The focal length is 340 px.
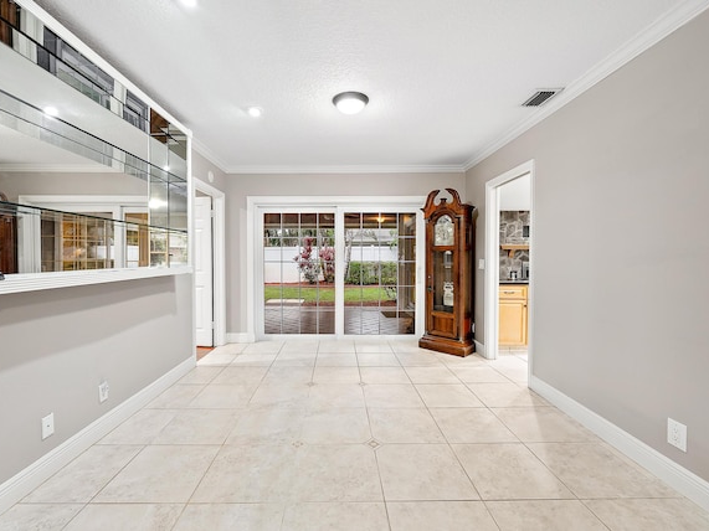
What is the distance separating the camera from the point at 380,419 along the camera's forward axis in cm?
249

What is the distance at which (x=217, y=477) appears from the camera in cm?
180

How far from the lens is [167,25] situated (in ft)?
5.82

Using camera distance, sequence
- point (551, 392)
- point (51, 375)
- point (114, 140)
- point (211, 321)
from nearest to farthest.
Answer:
point (51, 375), point (114, 140), point (551, 392), point (211, 321)

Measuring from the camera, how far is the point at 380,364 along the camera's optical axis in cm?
382

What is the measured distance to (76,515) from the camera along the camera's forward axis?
150 cm

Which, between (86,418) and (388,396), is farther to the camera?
(388,396)

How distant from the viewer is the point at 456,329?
427 cm

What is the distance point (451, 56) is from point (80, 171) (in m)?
2.30

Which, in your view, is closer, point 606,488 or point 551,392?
point 606,488

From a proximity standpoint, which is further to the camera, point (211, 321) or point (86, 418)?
point (211, 321)

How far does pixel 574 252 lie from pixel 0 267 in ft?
11.1

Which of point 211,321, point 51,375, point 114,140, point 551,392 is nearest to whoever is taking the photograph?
point 51,375

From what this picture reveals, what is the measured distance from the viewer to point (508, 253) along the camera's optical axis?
5.38m

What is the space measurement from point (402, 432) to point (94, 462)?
189 centimetres

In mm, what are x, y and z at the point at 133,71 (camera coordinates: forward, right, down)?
(2237, -1519, -1333)

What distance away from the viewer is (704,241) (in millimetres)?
1692

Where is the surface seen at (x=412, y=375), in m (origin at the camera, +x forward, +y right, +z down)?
(3.47, 0.59, 1.12)

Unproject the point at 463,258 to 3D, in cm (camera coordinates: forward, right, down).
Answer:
(425, 134, -9)

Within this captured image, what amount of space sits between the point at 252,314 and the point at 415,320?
2325mm

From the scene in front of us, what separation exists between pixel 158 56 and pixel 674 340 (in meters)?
3.38

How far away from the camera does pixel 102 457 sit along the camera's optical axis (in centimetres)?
194

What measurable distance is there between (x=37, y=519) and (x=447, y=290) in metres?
4.03
